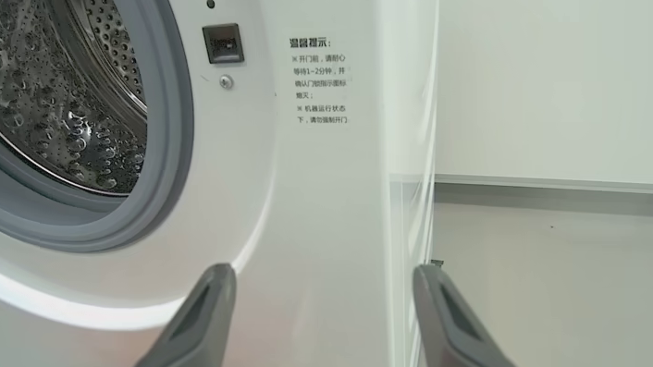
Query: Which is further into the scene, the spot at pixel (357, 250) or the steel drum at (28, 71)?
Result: steel drum at (28, 71)
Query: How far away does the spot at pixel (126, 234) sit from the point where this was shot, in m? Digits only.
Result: 0.365
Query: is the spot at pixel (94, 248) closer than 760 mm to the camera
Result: Yes.
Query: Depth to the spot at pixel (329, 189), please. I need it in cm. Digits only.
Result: 28.3
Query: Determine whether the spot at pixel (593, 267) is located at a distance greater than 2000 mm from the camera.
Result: No.
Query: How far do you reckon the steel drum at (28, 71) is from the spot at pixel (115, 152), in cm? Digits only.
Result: 15.1
